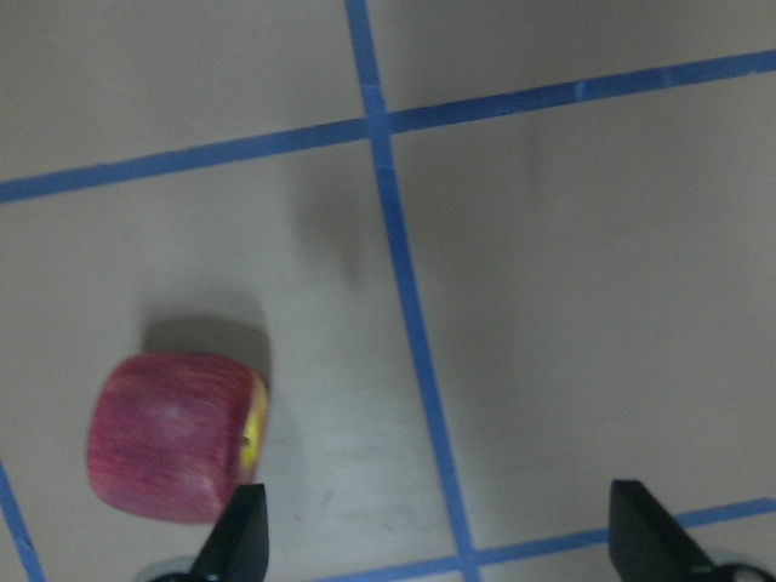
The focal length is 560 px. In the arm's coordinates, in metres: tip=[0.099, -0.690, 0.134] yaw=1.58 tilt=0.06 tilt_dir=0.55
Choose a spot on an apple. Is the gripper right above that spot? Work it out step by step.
Apple: pixel (176, 433)
Spot straight below the gripper: (408, 360)
Gap right in the picture: about -0.102 m
Gap up in the picture: about -0.013 m
Picture right, in the arm's axes = (cos(yaw), sin(yaw)) = (cos(1.58), sin(1.58)) = (-0.009, 1.000)
Picture up, in the arm's axes = (-sin(yaw), cos(yaw)) = (-1.000, -0.009)
Move = gap right * picture right + gap up * picture up = -0.102 * (-0.009, 1.000) + (-0.013) * (-1.000, -0.009) = (0.014, -0.102) m
Target = tip + move = (0.099, -0.690) + (0.014, -0.102) = (0.113, -0.792) m
Distance to move = sqrt(0.014^2 + (-0.102)^2) = 0.103 m
Lined up (within 0.02 m)? 0.103 >= 0.02, so no
